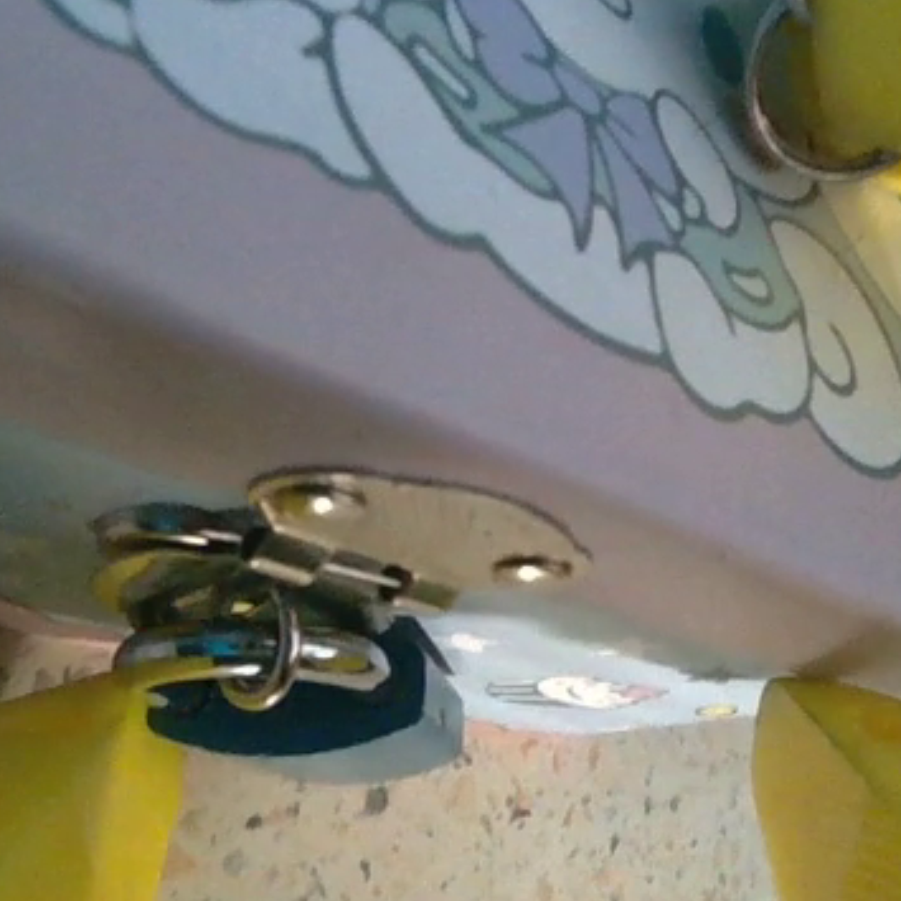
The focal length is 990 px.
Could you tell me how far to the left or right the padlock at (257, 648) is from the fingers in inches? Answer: 0.6 inches left
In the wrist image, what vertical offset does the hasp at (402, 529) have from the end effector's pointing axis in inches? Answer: 1.4 inches up
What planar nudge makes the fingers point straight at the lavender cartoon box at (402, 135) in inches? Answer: 0.1 inches left and 2.3 inches up
